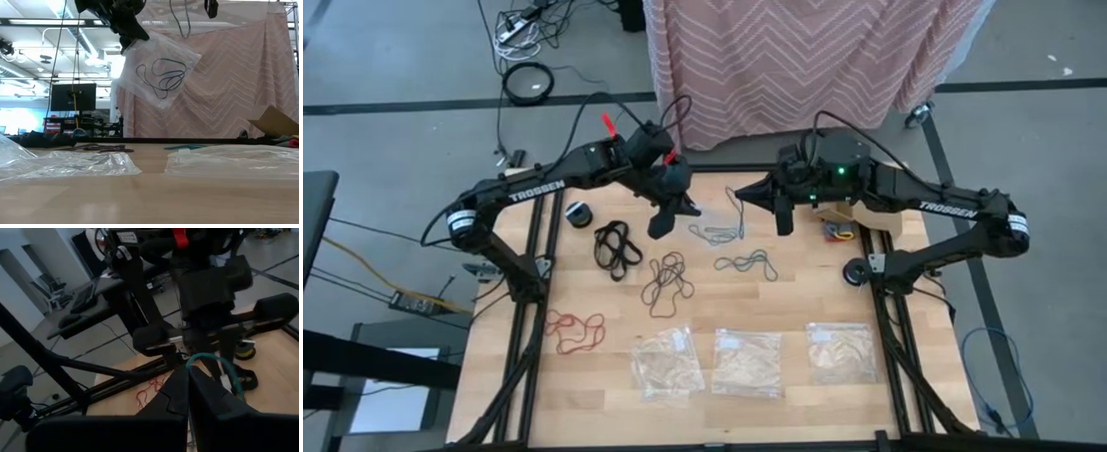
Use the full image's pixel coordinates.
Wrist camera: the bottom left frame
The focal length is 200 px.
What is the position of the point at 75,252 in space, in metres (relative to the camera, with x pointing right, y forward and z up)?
(-1.853, 5.245, 2.212)

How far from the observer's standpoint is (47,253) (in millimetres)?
5196

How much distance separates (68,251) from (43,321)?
1.863 meters

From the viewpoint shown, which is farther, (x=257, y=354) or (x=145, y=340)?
(x=257, y=354)

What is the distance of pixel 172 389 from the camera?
0.075 m

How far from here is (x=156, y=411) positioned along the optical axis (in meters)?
0.060

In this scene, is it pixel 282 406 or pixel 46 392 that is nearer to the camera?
pixel 282 406

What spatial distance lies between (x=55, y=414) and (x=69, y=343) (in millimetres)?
3003

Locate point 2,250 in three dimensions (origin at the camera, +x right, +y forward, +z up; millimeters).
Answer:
(-3220, 4693, 1985)

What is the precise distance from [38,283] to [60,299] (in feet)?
2.241

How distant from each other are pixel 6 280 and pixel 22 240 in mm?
1164

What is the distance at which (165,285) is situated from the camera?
3.955 meters

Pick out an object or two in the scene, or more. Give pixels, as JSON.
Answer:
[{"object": "teal band", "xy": [232, 372]}]

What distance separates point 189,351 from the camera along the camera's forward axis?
0.249 meters

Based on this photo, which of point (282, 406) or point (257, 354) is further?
point (257, 354)

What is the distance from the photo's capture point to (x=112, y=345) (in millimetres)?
2764

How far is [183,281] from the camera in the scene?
0.195m

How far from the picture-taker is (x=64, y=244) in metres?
5.119
